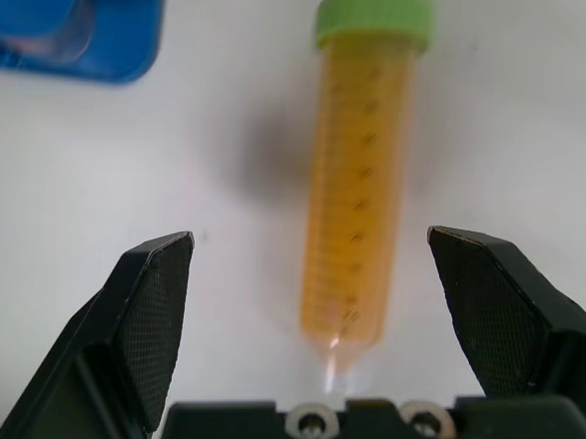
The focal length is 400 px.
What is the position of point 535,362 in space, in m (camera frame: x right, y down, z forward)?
(0.040, 0.023, 0.065)

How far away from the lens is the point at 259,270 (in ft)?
0.474

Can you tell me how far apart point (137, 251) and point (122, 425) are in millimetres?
32

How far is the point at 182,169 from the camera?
145 millimetres

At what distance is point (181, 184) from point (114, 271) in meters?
0.077

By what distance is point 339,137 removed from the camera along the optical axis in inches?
4.57

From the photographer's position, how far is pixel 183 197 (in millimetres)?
146

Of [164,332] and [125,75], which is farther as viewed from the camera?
[125,75]

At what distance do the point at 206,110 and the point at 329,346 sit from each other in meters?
0.093

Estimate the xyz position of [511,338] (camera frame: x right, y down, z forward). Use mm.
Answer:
(39, 21, 70)

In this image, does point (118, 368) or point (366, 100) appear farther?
point (366, 100)

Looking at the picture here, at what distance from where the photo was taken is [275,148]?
143 millimetres

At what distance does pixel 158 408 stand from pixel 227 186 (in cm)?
8.6

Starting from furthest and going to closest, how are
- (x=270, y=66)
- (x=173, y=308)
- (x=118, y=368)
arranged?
(x=270, y=66), (x=173, y=308), (x=118, y=368)

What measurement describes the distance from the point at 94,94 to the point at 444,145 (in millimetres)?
126

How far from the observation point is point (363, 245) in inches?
4.65

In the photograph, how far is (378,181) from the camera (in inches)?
4.57

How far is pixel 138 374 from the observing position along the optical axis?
0.217ft

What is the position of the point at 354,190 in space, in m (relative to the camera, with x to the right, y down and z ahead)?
(0.018, -0.009, 0.116)

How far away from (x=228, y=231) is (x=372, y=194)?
0.186 feet

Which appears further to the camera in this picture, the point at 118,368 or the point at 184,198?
the point at 184,198

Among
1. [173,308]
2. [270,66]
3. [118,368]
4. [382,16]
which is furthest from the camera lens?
[270,66]

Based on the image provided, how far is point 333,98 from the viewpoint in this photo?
116mm
